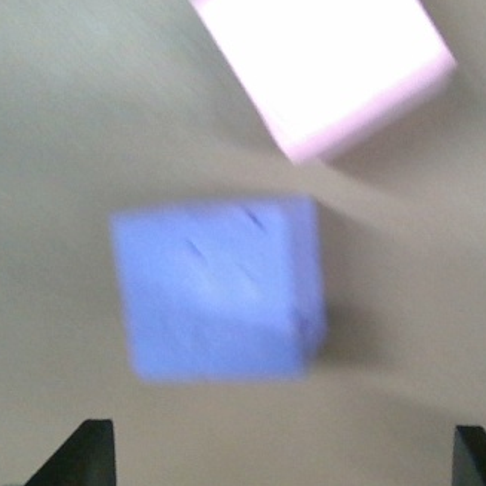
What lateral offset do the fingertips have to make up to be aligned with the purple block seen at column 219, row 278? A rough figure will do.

1 inch left

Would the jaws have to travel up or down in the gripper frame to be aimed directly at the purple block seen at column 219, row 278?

Up

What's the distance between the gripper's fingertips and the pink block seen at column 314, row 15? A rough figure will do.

Approx. 5 inches

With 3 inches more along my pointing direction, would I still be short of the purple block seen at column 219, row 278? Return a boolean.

False

